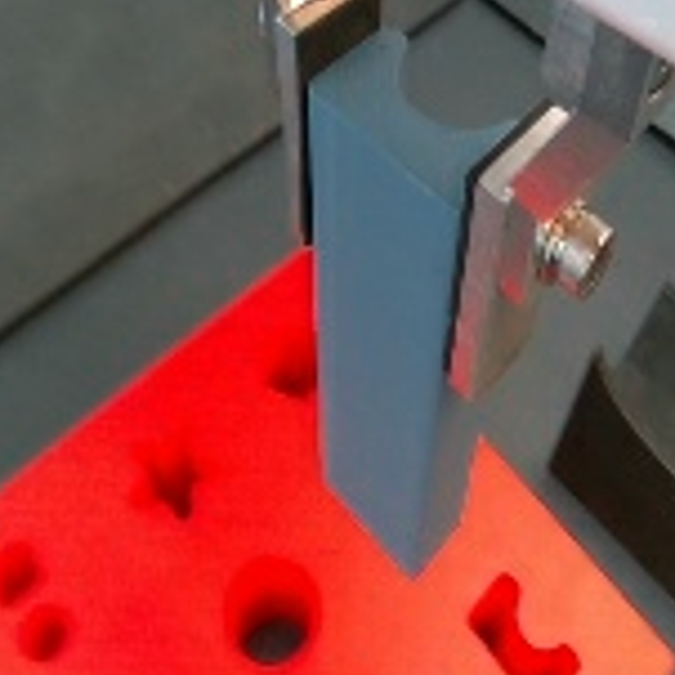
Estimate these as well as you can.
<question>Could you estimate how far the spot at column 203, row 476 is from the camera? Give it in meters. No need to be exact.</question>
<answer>Approximately 0.31 m.</answer>
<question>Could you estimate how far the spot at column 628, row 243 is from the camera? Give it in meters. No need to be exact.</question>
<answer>Approximately 0.46 m.</answer>
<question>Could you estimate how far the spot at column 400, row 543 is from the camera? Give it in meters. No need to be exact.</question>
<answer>Approximately 0.18 m.</answer>
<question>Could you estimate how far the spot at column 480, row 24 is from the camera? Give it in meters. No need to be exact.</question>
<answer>Approximately 0.57 m.</answer>
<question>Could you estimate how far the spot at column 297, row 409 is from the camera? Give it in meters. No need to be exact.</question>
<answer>Approximately 0.32 m.</answer>
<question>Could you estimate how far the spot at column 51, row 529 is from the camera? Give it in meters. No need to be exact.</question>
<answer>Approximately 0.29 m.</answer>
